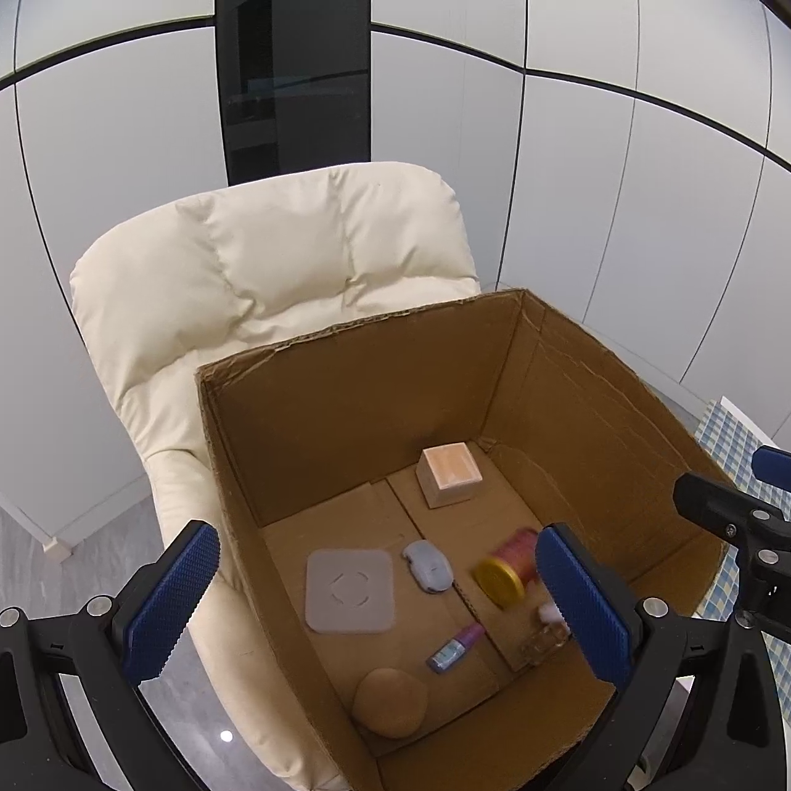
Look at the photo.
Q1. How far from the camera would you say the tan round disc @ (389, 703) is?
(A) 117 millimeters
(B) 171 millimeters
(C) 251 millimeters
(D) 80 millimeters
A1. C

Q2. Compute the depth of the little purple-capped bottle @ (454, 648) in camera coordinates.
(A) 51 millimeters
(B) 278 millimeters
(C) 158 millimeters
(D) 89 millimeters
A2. B

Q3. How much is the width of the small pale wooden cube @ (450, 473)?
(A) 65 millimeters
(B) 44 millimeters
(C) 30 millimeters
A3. A

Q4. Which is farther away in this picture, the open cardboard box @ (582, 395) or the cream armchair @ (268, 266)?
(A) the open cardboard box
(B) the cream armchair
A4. B

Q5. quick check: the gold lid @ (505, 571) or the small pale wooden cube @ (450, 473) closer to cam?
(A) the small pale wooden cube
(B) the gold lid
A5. B

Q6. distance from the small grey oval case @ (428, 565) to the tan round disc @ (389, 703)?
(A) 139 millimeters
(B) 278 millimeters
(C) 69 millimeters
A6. A

